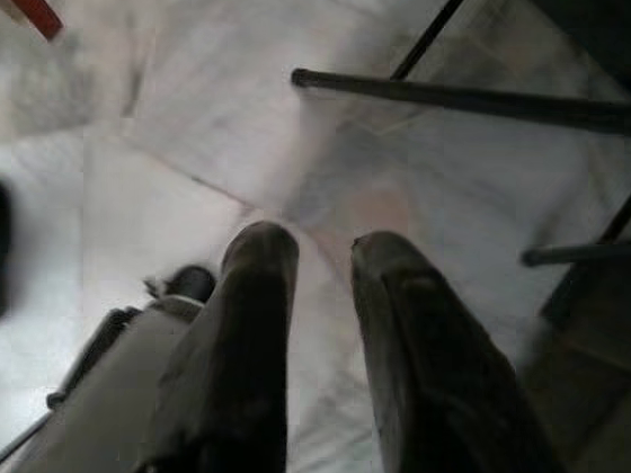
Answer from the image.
Input: What's the distance to the pale marble floor seen at x=221, y=125 from the camera position? Roughly is fine. Reply in plain English.
Output: The pale marble floor seen at x=221, y=125 sits about 62 cm away.
Input: Under 30 cm from the camera, the spot at pixel x=196, y=48?
Output: no
Input: How far is the spot at pixel x=25, y=363 from where the picture was taken? Roughly is fine. Reply in plain English.
Output: Somewhere near 59 cm.
Input: depth from camera for the spot at pixel x=394, y=224
Roughly is fine. Reply in plain English.
Output: Roughly 66 cm.
Input: So how far away from us is the spot at pixel x=26, y=157 in this picture? Roughly is fine. Reply in plain English.
Output: Roughly 58 cm from the viewpoint.
